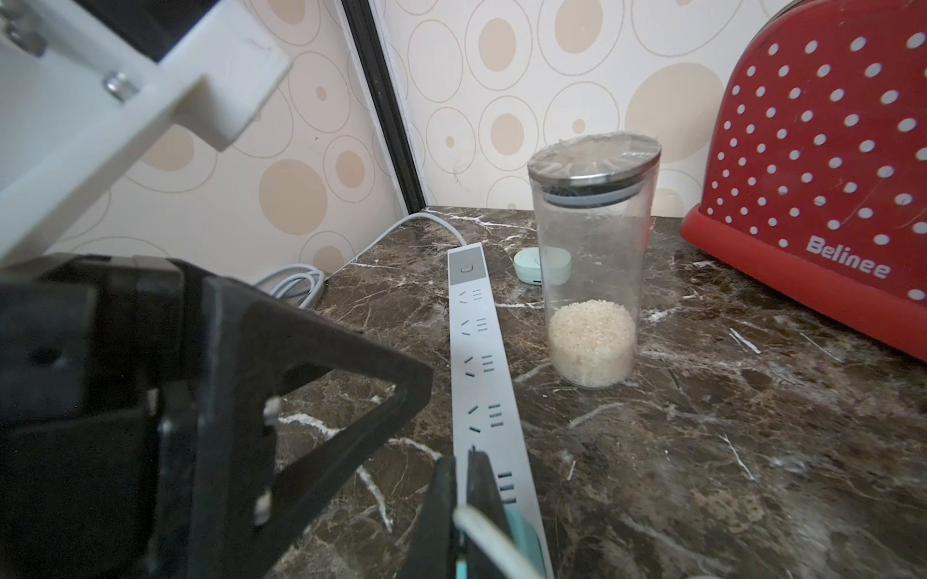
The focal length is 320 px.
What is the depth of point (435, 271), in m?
0.43
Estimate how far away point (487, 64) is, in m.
0.48
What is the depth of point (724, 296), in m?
0.28
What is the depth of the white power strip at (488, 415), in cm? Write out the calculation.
Physical span ~ 4.3 cm
Edges: (453, 423), (517, 410)
Apparent span = sqrt((517 - 453)**2 + (423 - 410)**2) = 65 px
Distance from the camera = focal length * physical span / apparent span = 320 * 4.3 / 65 = 21.2 cm
